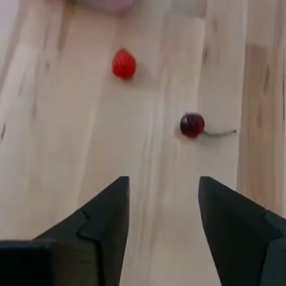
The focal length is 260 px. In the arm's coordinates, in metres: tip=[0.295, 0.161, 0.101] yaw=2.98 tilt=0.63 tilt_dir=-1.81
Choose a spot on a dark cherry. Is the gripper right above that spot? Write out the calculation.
Dark cherry: pixel (192, 125)
Spot straight below the gripper: (150, 203)
Offset right in the picture ≈ 0.035 m
Offset up in the picture ≈ 0.064 m
Picture right, in the arm's axes = (cos(yaw), sin(yaw)) = (cos(2.98), sin(2.98)) = (-0.987, 0.161)
Picture up, in the arm's axes = (-sin(yaw), cos(yaw)) = (-0.161, -0.987)
Move = offset right * picture right + offset up * picture up = 0.035 * (-0.987, 0.161) + 0.064 * (-0.161, -0.987) = (-0.045, -0.058) m
Target = tip + move = (0.295, 0.161) + (-0.045, -0.058) = (0.250, 0.103) m
Distance to move = sqrt((-0.045)^2 + (-0.058)^2) = 0.073 m
Lined up (within 0.02 m)? 0.073 >= 0.02, so no
